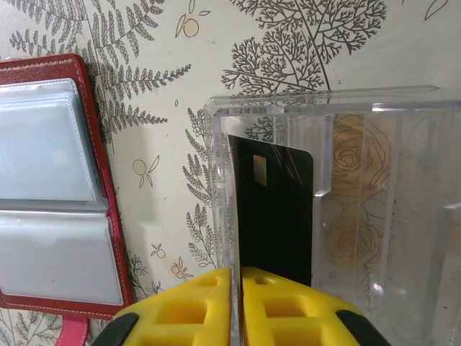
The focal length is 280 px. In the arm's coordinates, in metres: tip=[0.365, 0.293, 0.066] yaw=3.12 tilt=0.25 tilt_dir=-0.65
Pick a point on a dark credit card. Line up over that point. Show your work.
Dark credit card: pixel (277, 209)
Going straight down, the gripper lands at: (241, 260)
Error right in the image ≈ 0.013 m
Error up in the image ≈ 0.021 m
Image right, in the arm's axes = (cos(yaw), sin(yaw)) = (cos(3.12), sin(3.12)) = (-1.000, 0.022)
Image up, in the arm's axes = (-sin(yaw), cos(yaw)) = (-0.022, -1.000)
Move = error right · image right + error up · image up = 0.013 · (-1.000, 0.022) + 0.021 · (-0.022, -1.000) = (-0.013, -0.021) m
Target = tip + move = (0.365, 0.293) + (-0.013, -0.021) = (0.352, 0.272) m
Length of the move = √((-0.013)² + (-0.021)²) = 0.025 m
Lined up before moving (within 0.02 m)? 0.025 ≥ 0.02, so no
